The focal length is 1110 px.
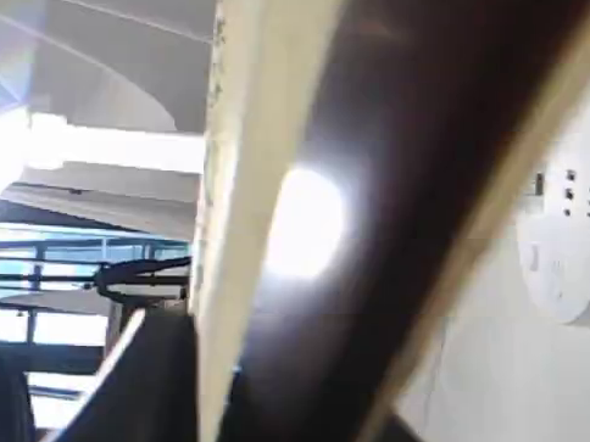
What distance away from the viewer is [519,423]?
0.758 metres

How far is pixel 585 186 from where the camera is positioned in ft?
1.894

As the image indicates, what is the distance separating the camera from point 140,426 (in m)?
0.089

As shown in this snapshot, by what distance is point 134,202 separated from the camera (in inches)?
127.66

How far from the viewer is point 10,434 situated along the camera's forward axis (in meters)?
4.088

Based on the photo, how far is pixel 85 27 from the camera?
2276 millimetres
